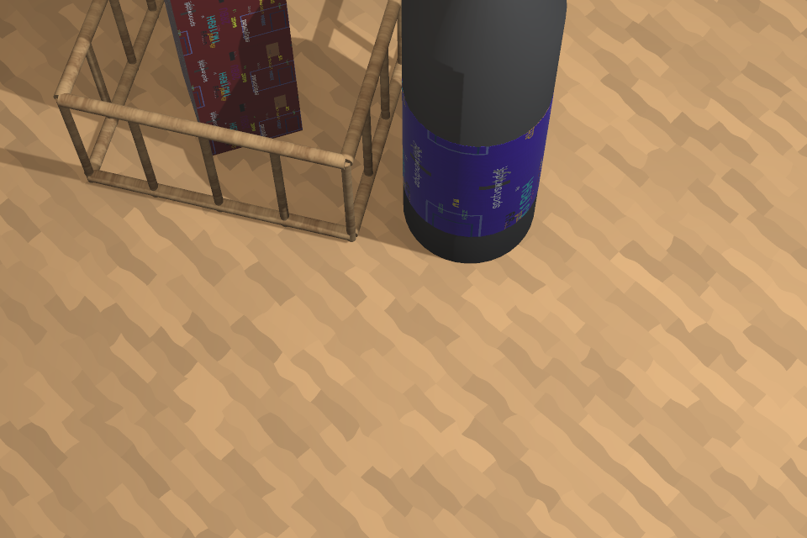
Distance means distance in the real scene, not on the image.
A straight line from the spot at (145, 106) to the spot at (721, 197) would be 398 mm long.
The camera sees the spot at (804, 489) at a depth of 940 mm.
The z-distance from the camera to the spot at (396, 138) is 1046 mm.
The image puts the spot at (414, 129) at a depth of 886 mm.
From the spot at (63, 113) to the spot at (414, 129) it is 227 mm.
